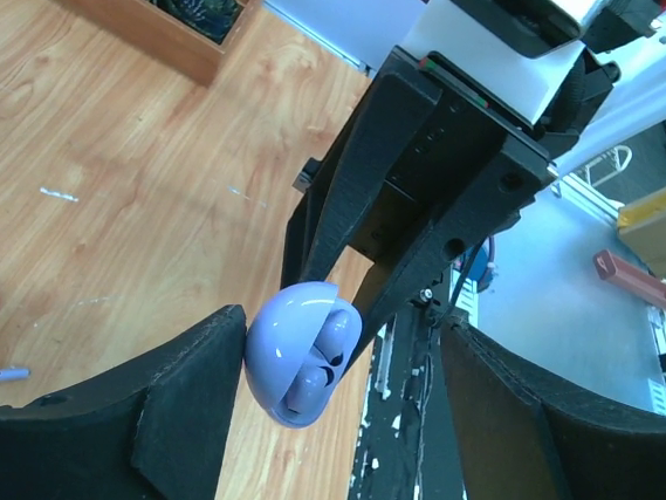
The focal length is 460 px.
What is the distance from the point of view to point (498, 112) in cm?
17.0

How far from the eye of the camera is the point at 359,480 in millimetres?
367

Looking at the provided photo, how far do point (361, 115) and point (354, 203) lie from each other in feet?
0.104

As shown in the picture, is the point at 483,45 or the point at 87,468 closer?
the point at 87,468

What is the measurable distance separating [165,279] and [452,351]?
28.9 centimetres

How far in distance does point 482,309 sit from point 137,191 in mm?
394

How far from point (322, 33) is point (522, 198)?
62.1cm

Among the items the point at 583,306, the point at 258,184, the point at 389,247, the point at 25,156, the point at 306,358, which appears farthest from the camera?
the point at 583,306

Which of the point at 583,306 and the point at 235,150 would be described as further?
the point at 583,306

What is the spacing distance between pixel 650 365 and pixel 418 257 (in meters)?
0.696

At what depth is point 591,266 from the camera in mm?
721

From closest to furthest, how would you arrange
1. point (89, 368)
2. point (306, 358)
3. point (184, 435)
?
1. point (184, 435)
2. point (306, 358)
3. point (89, 368)

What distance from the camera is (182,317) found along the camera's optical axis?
35.6 cm

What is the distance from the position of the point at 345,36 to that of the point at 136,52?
0.348 meters

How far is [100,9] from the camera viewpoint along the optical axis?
0.432 m

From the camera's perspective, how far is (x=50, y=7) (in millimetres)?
427

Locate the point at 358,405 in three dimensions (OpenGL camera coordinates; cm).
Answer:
(2.3, -13.7, -39.8)

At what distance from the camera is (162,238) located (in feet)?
1.240

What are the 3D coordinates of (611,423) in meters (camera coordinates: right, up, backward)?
(0.037, -0.023, -0.060)

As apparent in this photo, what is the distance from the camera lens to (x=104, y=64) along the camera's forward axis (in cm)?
42.8

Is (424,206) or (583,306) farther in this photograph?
(583,306)

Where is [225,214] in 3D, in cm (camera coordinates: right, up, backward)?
(-9.8, 3.2, -41.9)

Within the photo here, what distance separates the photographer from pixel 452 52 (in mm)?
165
